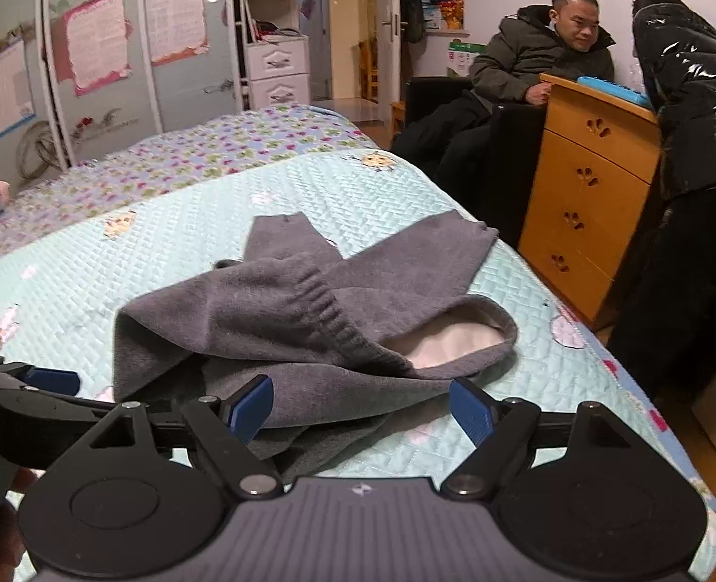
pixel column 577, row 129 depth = 78.9 cm
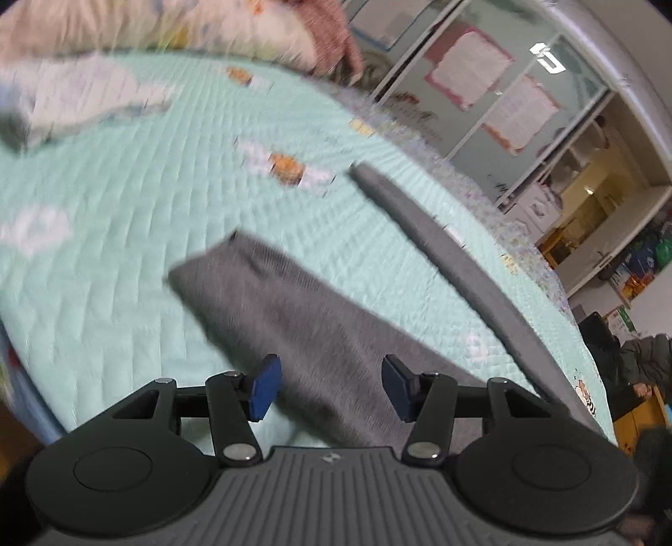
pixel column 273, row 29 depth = 67.9 cm
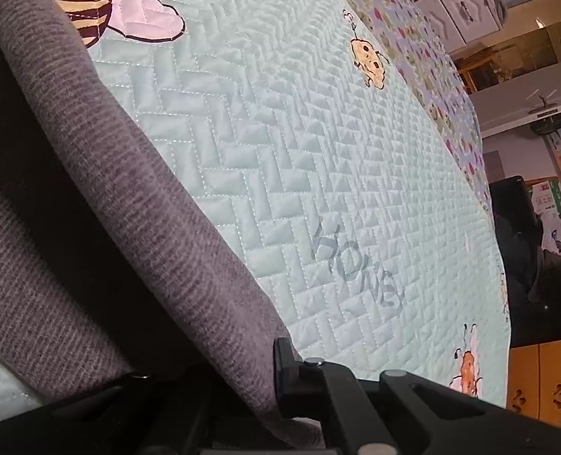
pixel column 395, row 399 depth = 7.9 cm
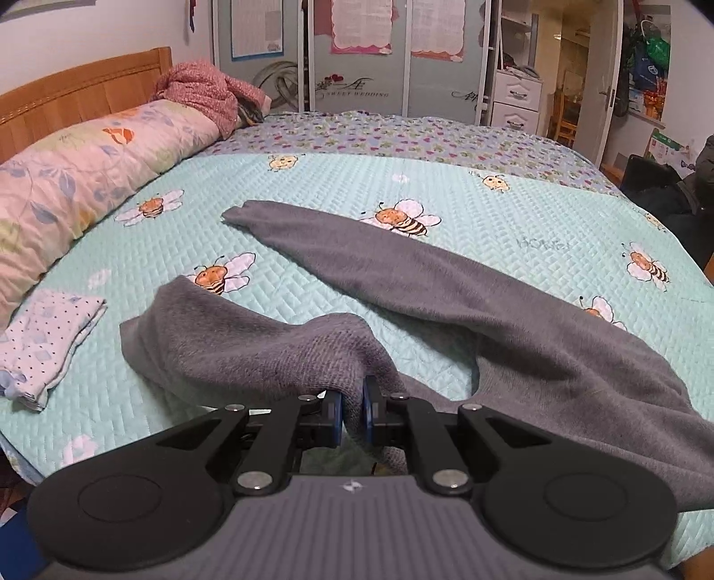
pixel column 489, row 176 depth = 80.2 cm
